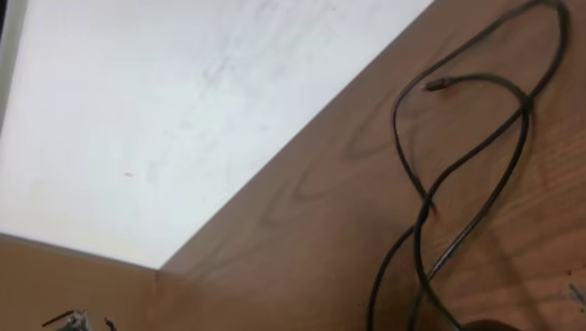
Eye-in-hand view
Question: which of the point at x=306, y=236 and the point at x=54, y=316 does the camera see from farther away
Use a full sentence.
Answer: Of the point at x=306, y=236 and the point at x=54, y=316, the one sitting further away is the point at x=54, y=316.

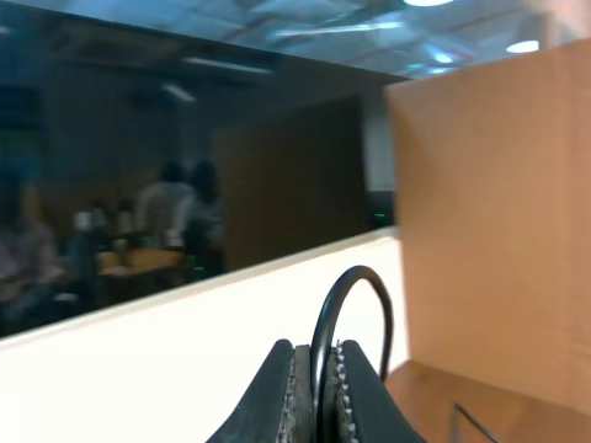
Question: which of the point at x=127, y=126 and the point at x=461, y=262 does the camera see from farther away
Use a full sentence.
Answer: Of the point at x=127, y=126 and the point at x=461, y=262, the one sitting further away is the point at x=461, y=262.

